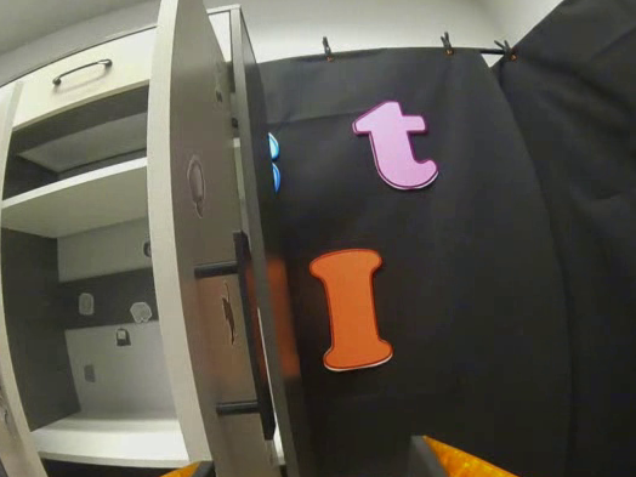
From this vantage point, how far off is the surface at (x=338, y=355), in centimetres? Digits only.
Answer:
70.8
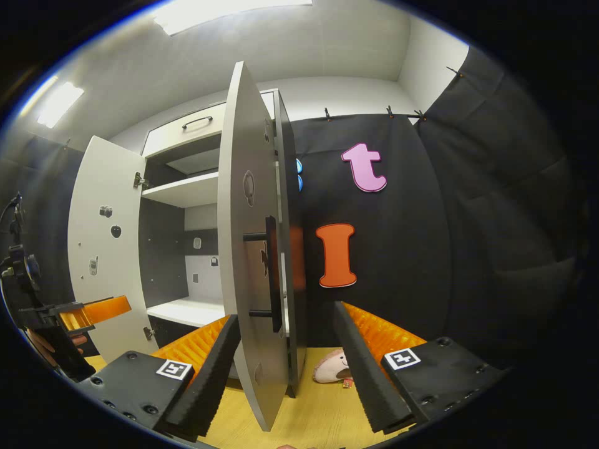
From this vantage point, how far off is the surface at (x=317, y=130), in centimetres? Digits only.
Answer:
79.1
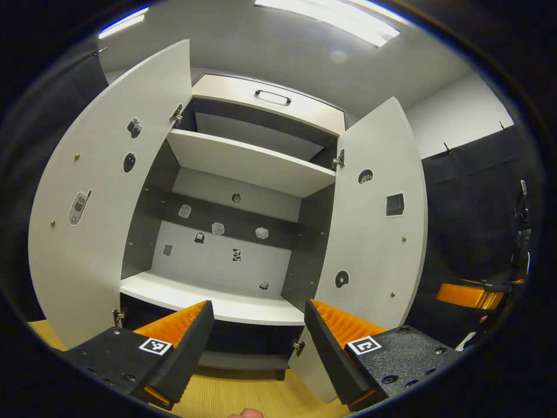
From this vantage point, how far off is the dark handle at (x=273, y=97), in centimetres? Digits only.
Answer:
48.4
